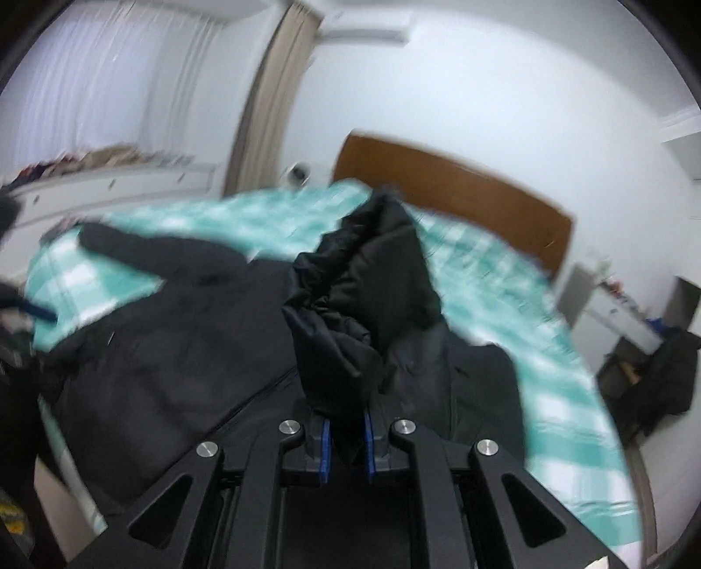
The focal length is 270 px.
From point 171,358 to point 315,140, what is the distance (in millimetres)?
2353

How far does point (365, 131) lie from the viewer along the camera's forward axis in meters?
1.86

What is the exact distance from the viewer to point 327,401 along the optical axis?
8.2cm

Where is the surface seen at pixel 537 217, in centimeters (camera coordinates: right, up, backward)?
(131.3, 58.9, -145.4)

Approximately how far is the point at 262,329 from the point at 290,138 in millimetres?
2447

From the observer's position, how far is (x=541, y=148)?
51.77 inches

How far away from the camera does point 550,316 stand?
873mm

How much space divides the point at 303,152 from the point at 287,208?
4.561ft

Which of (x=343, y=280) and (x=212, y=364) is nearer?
(x=343, y=280)

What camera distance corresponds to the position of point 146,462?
0.14 meters

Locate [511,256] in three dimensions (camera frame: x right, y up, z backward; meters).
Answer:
(0.955, 0.270, -1.347)

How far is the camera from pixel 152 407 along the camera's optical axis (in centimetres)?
18.4

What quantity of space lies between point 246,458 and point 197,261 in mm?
455

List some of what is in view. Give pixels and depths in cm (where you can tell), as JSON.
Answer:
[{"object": "white desk", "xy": [621, 315]}, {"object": "dark garment", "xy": [670, 376]}, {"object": "curtain", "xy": [262, 101], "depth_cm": 172.0}]

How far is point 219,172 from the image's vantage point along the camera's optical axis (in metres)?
1.95

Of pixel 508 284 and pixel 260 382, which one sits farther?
pixel 508 284

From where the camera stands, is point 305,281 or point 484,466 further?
point 305,281

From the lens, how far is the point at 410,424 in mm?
73
